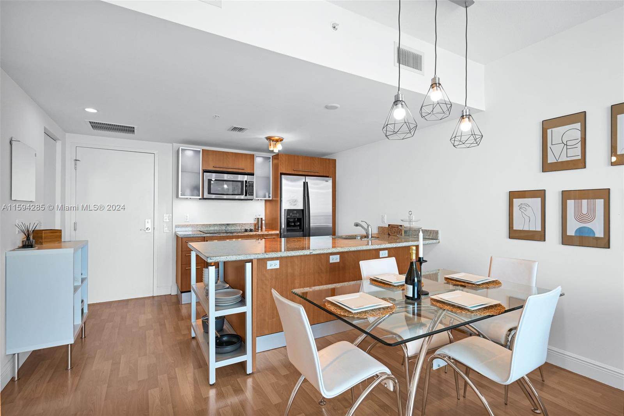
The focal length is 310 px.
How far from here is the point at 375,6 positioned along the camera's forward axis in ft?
7.33

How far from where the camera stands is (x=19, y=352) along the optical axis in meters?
2.35

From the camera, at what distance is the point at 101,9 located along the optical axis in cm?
158

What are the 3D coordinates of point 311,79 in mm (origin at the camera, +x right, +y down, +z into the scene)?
(-8, -993, 2408)

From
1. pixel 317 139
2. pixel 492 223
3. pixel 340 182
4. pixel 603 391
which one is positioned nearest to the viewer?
pixel 603 391

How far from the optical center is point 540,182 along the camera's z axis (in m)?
2.72

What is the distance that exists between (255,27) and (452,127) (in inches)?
98.3

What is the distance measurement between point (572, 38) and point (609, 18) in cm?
23

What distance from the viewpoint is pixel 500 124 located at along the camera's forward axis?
303 cm

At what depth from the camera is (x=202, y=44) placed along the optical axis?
1909 millimetres

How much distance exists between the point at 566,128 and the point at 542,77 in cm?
53

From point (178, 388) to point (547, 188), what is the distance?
332cm

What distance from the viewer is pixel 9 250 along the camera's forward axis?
233 cm

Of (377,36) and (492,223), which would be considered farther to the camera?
(492,223)

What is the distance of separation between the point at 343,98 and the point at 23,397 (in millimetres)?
3276

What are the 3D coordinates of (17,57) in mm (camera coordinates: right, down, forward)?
(-1961, -1001, 2080)

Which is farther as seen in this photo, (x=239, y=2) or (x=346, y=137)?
(x=346, y=137)

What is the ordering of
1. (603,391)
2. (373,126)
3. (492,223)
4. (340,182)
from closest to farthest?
(603,391)
(492,223)
(373,126)
(340,182)

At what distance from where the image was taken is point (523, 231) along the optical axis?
2844 mm

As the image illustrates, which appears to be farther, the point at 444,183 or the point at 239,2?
the point at 444,183

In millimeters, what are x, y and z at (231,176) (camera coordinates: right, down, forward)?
(-1282, -507, 4945)

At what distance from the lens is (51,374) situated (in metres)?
2.41

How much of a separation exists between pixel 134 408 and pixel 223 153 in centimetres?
359
